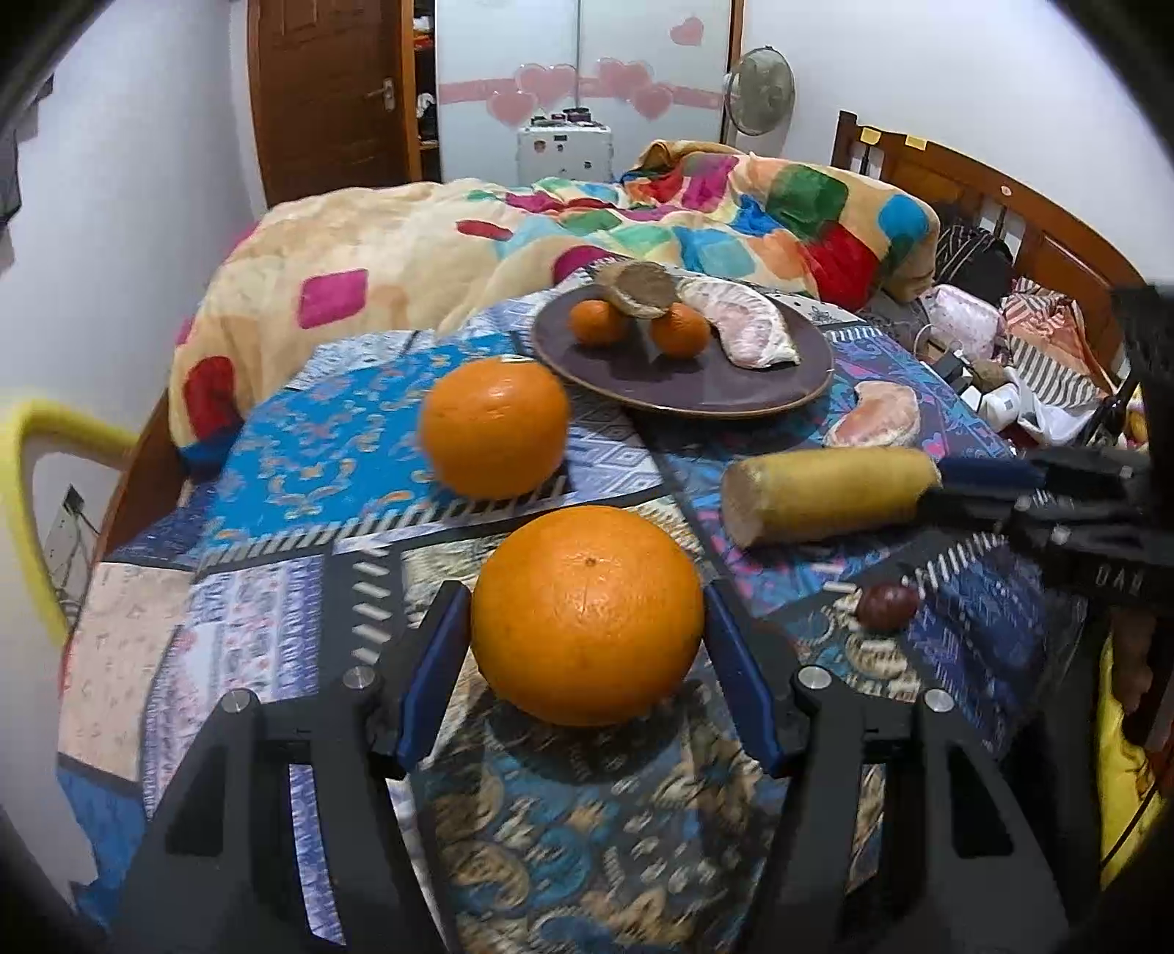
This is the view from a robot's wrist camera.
1. What would you say the width of the large orange @ (588, 614) is, in cm? Digits only.
5.7
2. Compute the depth of the round brown plate @ (629, 372) in camera coordinates. In cm, please. Digits only.
26.0
3. From where the camera stands, is the patterned cover @ (629, 836) or the patchwork blanket @ (344, 263) closer?
patterned cover
4. How far off is the large orange @ (588, 614) from whoever took this picture, in cm? Digits only.
9.7
